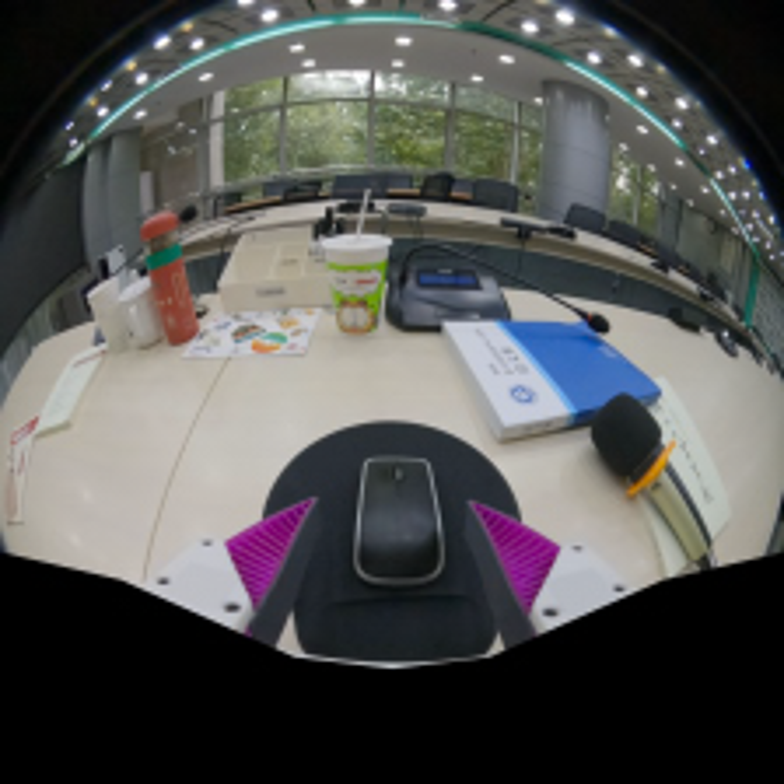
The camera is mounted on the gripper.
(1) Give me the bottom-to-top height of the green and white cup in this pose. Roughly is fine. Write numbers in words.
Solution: Thirteen centimetres.
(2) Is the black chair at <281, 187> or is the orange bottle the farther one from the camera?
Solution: The black chair.
